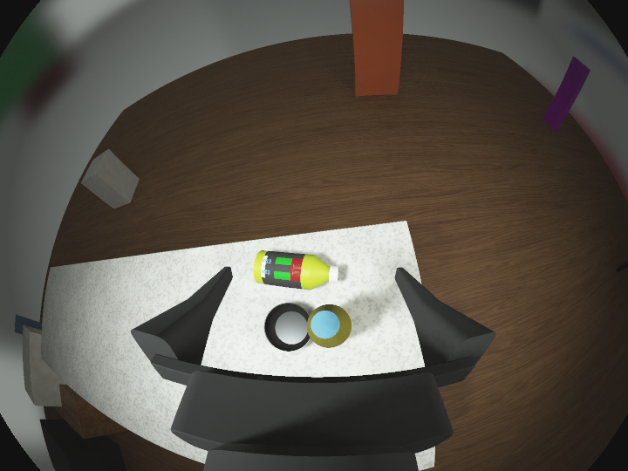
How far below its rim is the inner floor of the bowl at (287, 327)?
about 2.4 cm
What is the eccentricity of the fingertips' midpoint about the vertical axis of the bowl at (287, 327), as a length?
about 8.3 cm
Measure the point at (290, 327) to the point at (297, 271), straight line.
about 10.7 cm
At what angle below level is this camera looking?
about 64 degrees
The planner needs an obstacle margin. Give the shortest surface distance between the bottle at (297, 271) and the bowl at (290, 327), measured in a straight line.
about 2.7 cm
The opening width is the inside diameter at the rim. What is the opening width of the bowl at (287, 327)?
about 8.3 cm
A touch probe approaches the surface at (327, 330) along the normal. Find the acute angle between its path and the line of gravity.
about 0 degrees
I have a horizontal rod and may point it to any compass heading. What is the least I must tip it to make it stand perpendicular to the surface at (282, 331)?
about 90 degrees
